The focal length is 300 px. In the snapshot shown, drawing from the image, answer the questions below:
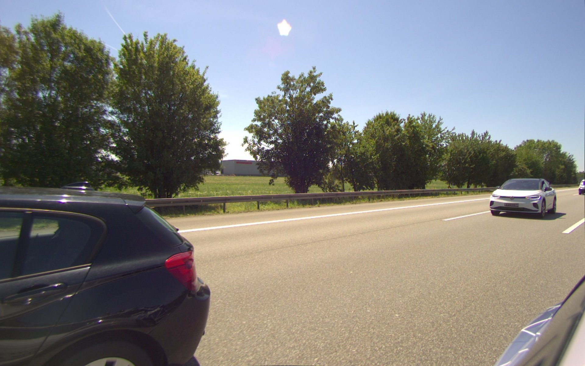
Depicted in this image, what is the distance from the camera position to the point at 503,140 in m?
53.5

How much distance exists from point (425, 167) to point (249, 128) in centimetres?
2271

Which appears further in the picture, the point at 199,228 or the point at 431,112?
the point at 431,112

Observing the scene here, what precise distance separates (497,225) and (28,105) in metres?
18.2

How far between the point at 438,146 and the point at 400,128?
4.85 m

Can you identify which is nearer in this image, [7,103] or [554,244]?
[554,244]

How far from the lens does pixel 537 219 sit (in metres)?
11.1

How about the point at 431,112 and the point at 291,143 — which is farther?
the point at 431,112

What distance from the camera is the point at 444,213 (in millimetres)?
13277

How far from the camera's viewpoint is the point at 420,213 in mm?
13491

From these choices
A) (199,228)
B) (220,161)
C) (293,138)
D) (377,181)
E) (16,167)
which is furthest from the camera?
(377,181)

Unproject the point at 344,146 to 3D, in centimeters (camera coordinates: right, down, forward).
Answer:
(522, -294, 2820)

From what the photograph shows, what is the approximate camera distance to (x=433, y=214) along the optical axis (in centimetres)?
1291

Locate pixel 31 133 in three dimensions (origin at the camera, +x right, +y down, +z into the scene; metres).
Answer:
(-10.67, -1.85, 12.54)

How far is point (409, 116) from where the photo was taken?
111 ft

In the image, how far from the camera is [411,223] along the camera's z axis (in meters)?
10.4

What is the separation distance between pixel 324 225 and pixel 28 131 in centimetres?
1264

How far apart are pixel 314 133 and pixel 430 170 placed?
76.3ft

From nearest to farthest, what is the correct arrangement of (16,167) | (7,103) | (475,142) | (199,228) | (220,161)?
(199,228) → (16,167) → (7,103) → (220,161) → (475,142)

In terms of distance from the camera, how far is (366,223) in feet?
34.0

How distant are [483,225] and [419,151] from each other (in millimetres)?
26758

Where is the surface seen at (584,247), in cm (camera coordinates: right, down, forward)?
(653, 143, 668)

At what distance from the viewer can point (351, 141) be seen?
29.5 metres
